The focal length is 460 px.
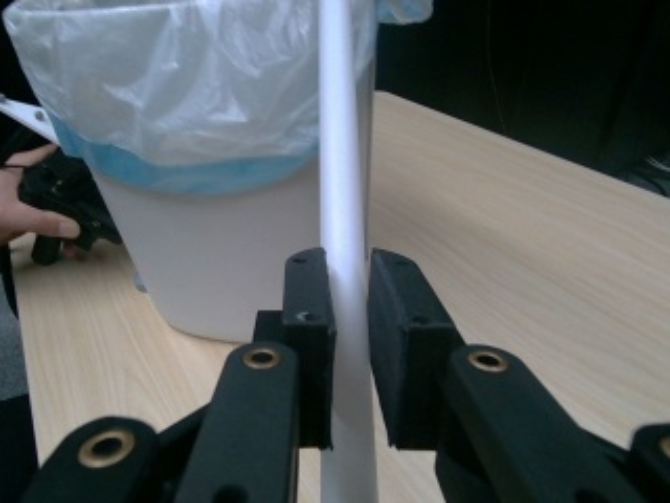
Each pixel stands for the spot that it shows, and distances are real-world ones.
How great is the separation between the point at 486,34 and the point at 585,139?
1.527 feet

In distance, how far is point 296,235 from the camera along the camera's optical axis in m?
0.283

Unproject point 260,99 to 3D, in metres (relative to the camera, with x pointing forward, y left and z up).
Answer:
(0.205, 0.034, 0.069)

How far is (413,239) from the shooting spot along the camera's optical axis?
448mm

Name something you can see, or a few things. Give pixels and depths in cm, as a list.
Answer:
- stick (340, 210): 11.1 cm
- bin (222, 260): 29.5 cm

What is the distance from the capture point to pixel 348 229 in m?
0.107

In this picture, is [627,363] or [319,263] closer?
[319,263]

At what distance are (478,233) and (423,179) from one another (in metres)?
0.116

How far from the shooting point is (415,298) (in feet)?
0.268

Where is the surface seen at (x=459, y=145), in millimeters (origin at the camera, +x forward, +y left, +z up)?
(600, -160, 136)

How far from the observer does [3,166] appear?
38.0cm

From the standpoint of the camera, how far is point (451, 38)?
1.401 m

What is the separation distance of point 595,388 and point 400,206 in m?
0.251

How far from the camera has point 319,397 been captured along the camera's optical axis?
76mm

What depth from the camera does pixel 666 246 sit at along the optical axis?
0.425 meters

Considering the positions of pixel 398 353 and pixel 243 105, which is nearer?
pixel 398 353

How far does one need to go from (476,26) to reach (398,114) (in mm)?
937

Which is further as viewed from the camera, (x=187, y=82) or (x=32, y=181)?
(x=32, y=181)
